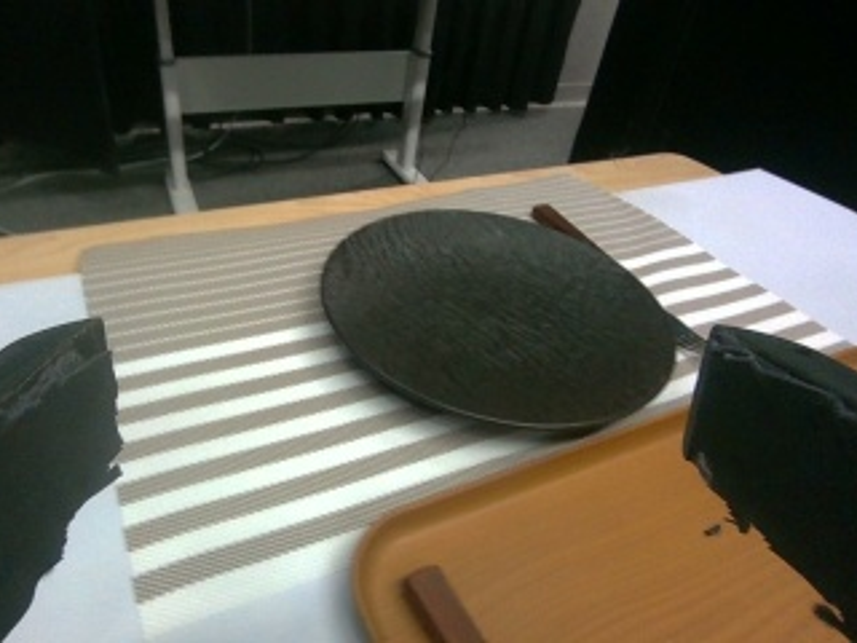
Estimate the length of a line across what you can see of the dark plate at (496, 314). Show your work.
Physical span: about 20.4 cm
Edge pixels: (321, 275), (672, 362)
Apparent span = sqrt((672 - 321)^2 + (362 - 275)^2) = 362 px
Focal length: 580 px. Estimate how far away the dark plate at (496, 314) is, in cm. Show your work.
Depth = focal length * physical span / apparent span = 580 * 20.4 / 362 = 32.7 cm
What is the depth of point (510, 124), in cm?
254.5
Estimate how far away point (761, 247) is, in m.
0.477
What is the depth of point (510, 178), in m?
0.575
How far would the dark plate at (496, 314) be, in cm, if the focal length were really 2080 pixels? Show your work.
Depth = focal length * physical span / apparent span = 2080 * 20.4 / 362 = 117.2 cm
